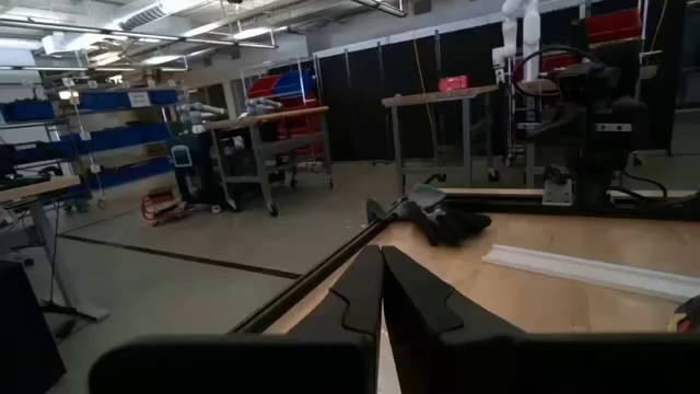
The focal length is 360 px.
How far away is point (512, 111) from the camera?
9.650ft

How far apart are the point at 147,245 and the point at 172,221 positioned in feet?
2.280

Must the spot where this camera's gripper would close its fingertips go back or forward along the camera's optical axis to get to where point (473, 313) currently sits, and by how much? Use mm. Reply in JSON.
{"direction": "back", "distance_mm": 44}

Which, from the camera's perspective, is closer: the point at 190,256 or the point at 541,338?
the point at 541,338

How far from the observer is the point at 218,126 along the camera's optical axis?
3464 mm

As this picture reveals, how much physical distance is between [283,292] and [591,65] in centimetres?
54.6

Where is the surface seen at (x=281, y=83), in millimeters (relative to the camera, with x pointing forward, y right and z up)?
(4867, -972, 1603)

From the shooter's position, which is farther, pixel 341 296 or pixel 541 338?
pixel 341 296

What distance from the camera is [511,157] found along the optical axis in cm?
348.0

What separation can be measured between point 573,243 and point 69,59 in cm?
650.2

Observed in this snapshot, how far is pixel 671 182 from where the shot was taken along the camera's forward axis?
2817mm

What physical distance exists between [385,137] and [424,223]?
4221 mm

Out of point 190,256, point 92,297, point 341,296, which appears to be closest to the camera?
point 341,296

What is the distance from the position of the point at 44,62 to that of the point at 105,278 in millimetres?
4075

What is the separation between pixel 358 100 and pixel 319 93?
2.012 ft

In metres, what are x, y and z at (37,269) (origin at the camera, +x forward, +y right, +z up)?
(2.730, -2.452, -0.543)

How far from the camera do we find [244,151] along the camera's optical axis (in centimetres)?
363.9

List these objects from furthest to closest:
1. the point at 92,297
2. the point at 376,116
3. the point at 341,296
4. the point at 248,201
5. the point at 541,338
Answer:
the point at 376,116, the point at 248,201, the point at 92,297, the point at 341,296, the point at 541,338

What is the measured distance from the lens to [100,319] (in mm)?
1990

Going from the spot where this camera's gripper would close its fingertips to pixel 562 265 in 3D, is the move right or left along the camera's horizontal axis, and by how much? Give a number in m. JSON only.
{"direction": "right", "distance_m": 0.282}

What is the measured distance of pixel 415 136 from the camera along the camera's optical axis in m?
3.882

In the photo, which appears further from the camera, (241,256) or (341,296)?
(241,256)

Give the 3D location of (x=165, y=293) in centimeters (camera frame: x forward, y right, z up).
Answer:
(218.9, -116.1, -58.3)

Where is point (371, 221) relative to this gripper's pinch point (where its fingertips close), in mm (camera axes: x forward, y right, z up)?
(667, 32, -28)

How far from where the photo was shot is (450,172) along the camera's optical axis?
3608mm

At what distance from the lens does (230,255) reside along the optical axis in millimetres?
2638

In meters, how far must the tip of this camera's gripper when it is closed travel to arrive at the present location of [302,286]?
0.421
